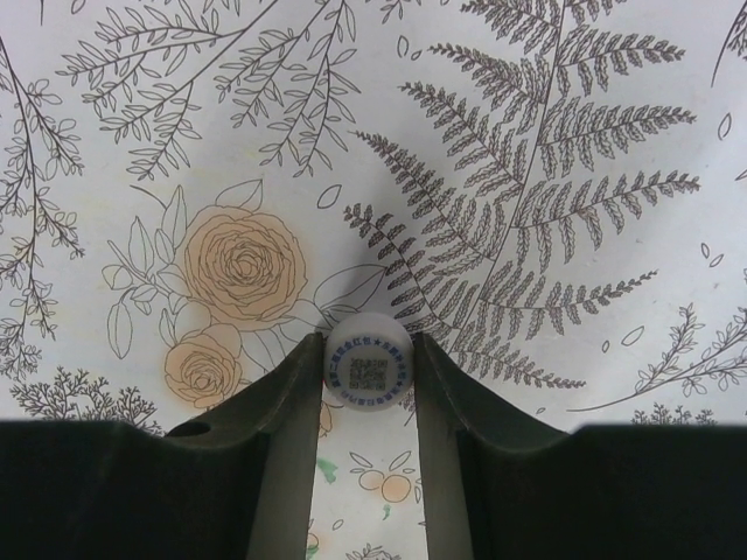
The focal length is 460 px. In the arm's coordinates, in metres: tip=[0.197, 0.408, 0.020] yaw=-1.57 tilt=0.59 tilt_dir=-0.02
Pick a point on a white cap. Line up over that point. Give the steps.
White cap: pixel (369, 352)
Spot straight below the gripper: (369, 344)
Error right in the picture ≈ 0.000 m
Error up in the picture ≈ 0.004 m
Picture right, in the arm's axes = (cos(yaw), sin(yaw)) = (cos(-1.57), sin(-1.57)) = (0.001, -1.000)
Picture up, in the arm's axes = (-sin(yaw), cos(yaw)) = (1.000, 0.001)
Move = error right × picture right + error up × picture up = 0.000 × (0.001, -1.000) + 0.004 × (1.000, 0.001) = (0.004, 0.000) m
Goal = tip + move = (0.197, 0.408) + (0.004, 0.000) = (0.201, 0.408) m
Distance to move = √(0.004² + 0.000²) = 0.004 m
Lined up already (within 0.02 m)? 0.004 < 0.02, so yes
